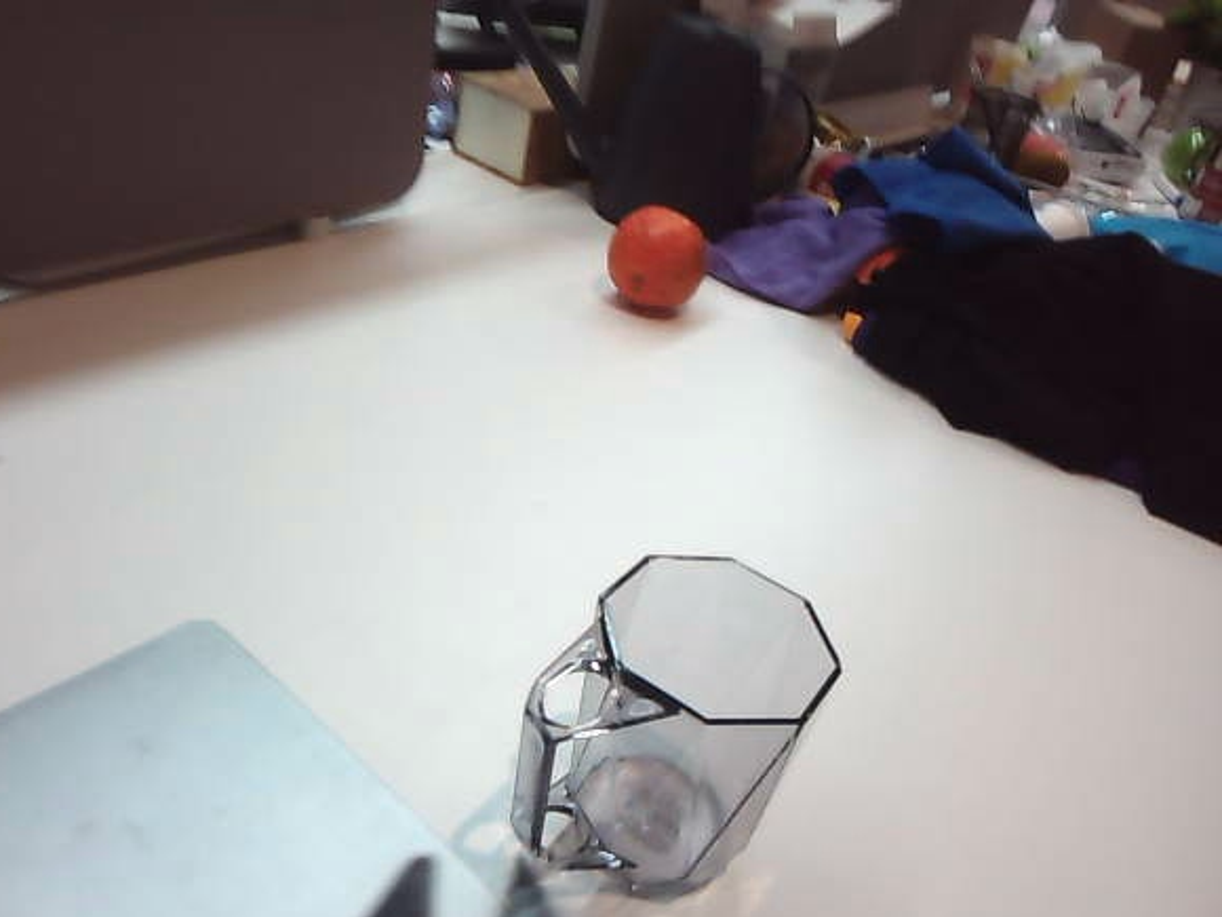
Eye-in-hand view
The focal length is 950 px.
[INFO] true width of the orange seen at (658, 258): 3.0 in.
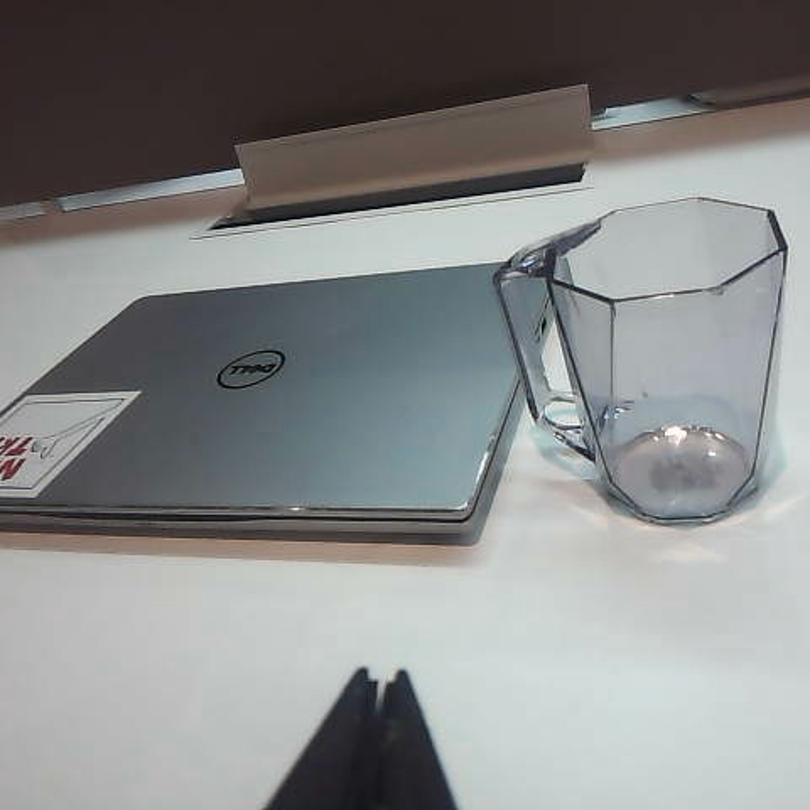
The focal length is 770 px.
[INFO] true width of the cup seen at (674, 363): 3.9 in.
